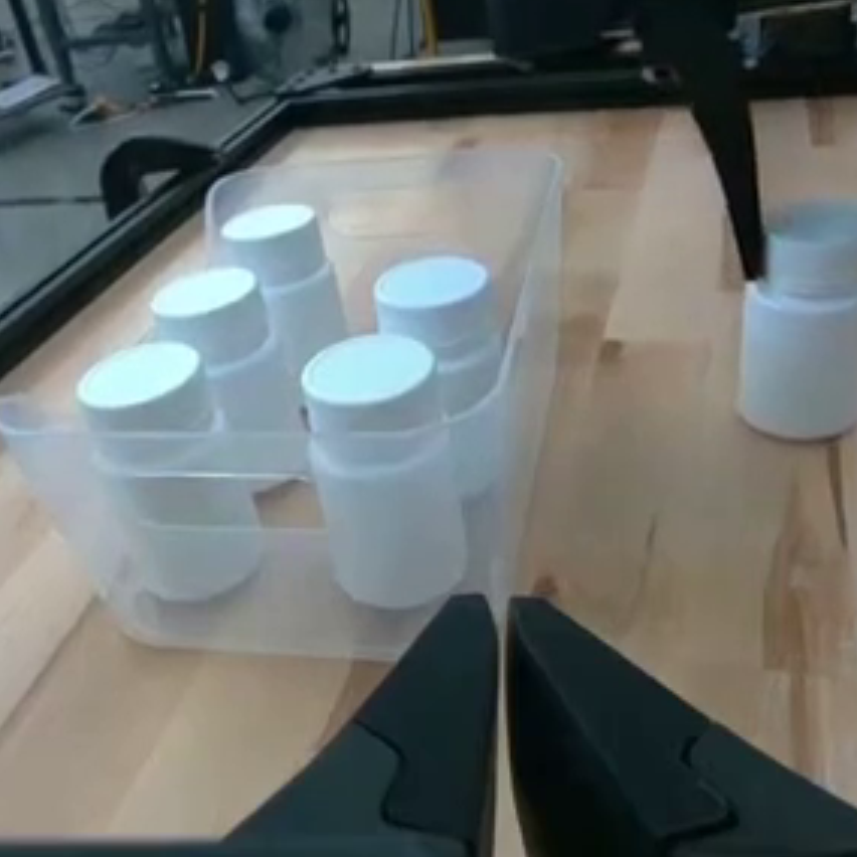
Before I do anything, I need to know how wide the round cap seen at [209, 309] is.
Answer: About 3.3 cm.
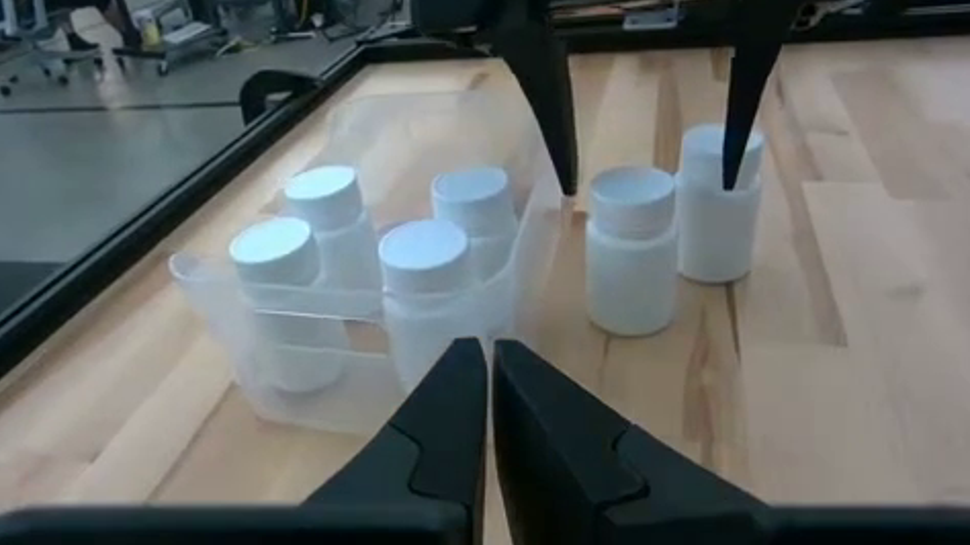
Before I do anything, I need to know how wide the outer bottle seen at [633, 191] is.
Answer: About 3.7 cm.
